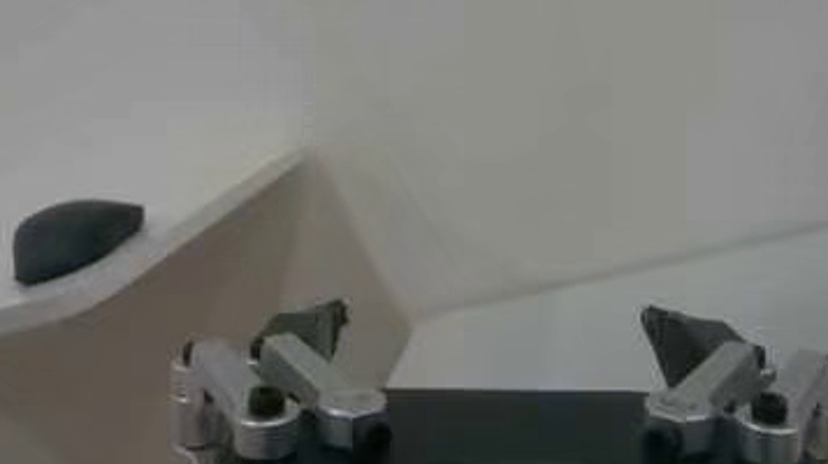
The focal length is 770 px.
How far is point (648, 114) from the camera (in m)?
0.69
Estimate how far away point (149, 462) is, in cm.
89.4
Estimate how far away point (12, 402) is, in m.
0.90
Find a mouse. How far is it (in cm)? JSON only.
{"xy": [70, 235], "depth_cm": 48.7}
